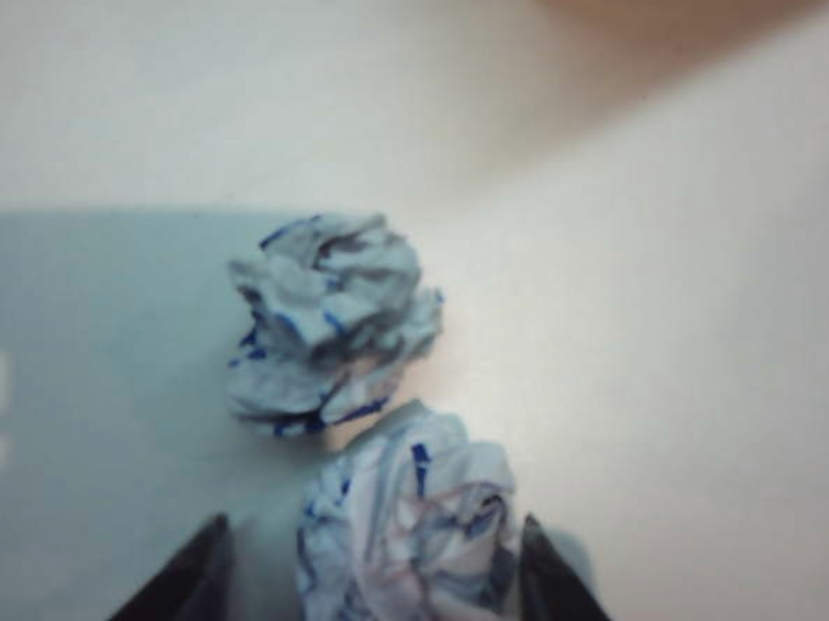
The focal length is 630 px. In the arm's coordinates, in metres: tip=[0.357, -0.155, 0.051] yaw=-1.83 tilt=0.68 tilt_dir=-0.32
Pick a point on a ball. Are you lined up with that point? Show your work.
Ball: pixel (410, 532)
Spot straight below the gripper: (374, 541)
Gap right in the image ≈ 0.005 m
Gap up in the image ≈ 0.001 m
Image right, in the arm's axes = (cos(yaw), sin(yaw)) = (cos(-1.83), sin(-1.83)) = (-0.256, -0.967)
Image up, in the arm's axes = (-sin(yaw), cos(yaw)) = (0.967, -0.256)
Move = gap right × image right + gap up × image up = 0.005 × (-0.256, -0.967) + 0.001 × (0.967, -0.256) = (0.000, -0.005) m
Target = tip + move = (0.357, -0.155) + (0.000, -0.005) = (0.357, -0.160) m
Distance to move = √(0.000² + (-0.005)²) = 0.005 m
Lined up (within 0.02 m)? 0.005 < 0.02, so yes
